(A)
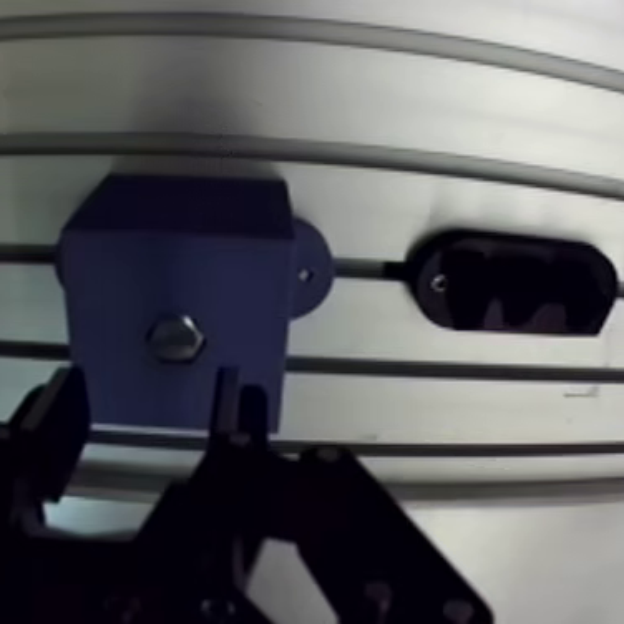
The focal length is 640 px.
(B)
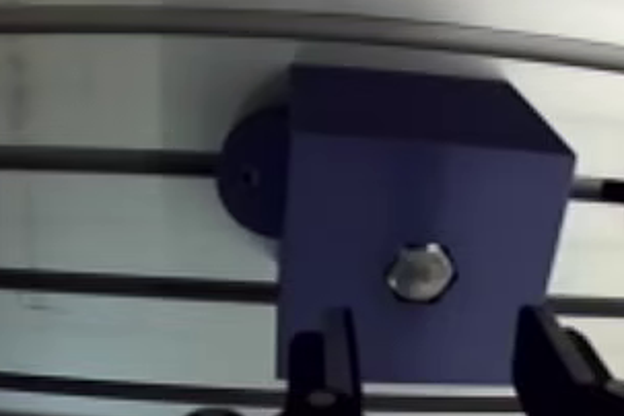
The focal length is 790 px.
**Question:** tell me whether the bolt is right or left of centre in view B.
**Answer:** Right

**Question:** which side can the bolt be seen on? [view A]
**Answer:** Left

